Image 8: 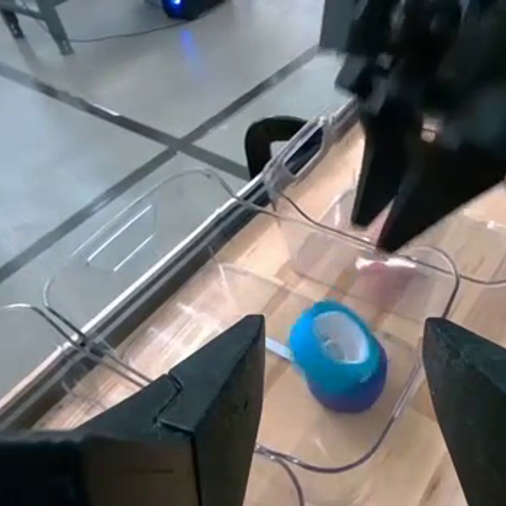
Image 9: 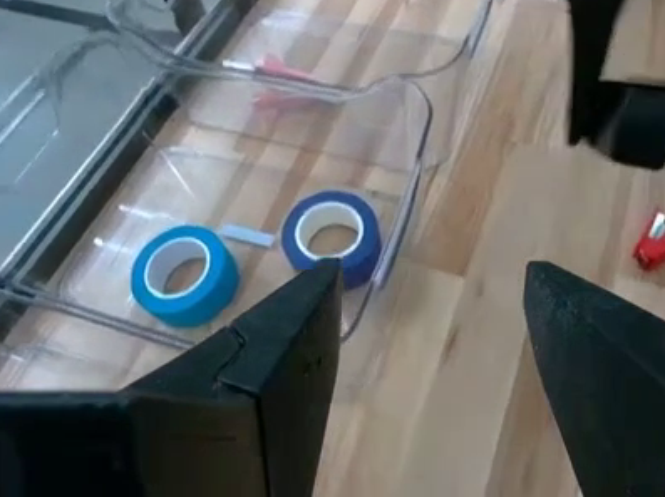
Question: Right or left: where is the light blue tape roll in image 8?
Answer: right

